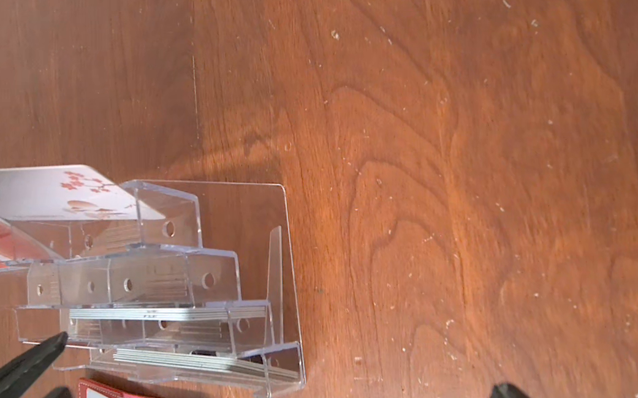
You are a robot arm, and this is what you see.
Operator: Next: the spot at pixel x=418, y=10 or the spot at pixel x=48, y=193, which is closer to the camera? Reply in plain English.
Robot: Pretty sure it's the spot at pixel x=48, y=193.
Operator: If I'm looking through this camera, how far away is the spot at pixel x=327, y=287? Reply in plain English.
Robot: It's about 0.220 m away.
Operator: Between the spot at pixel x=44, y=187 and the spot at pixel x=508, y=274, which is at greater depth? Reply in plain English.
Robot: Looks like the spot at pixel x=508, y=274.
